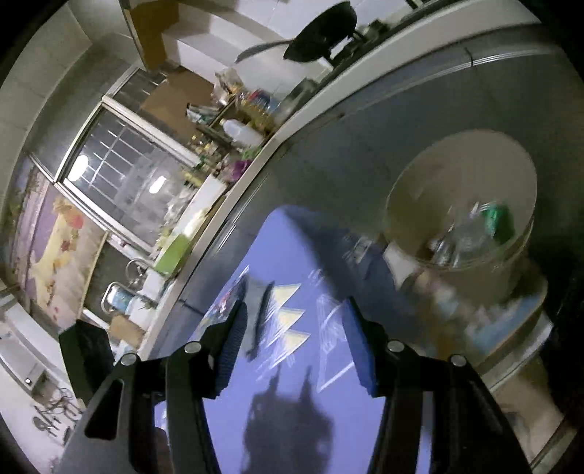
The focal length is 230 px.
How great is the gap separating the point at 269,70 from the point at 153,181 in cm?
104.4

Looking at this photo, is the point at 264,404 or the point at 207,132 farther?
the point at 207,132

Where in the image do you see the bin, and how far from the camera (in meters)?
(459, 208), 0.291 meters

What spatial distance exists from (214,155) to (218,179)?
7.61 inches

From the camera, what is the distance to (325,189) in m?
0.916

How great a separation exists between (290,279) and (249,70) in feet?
3.906

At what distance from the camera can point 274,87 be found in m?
0.980

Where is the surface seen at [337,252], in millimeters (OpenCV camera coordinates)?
(66, 7, 340)

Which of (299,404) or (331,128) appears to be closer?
(299,404)

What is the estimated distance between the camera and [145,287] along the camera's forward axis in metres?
1.187

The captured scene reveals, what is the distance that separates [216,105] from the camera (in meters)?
1.013

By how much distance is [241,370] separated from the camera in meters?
0.294

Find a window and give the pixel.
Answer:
[120,175]

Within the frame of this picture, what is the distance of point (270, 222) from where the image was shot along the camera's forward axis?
533 millimetres

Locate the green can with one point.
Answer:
(498, 217)

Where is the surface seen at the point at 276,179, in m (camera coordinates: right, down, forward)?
(-0.070, -0.269, 0.848)

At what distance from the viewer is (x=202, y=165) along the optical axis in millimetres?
1220

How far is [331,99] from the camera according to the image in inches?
16.48

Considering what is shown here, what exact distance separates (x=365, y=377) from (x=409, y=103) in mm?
429

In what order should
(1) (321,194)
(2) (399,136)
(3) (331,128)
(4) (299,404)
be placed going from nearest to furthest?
(4) (299,404) < (2) (399,136) < (3) (331,128) < (1) (321,194)

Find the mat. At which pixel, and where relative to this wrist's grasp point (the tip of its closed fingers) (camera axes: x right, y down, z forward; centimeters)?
(292, 364), offset (-0.3, 9.2, 9.4)
